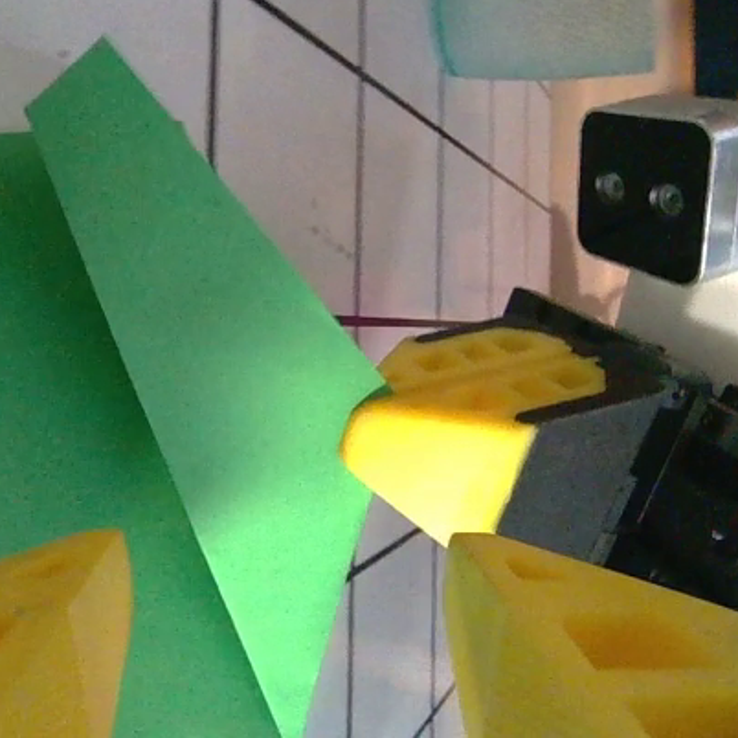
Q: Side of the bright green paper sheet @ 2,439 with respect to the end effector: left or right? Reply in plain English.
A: Left, as far as I can tell.
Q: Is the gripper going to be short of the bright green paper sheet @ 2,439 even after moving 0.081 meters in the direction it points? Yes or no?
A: no
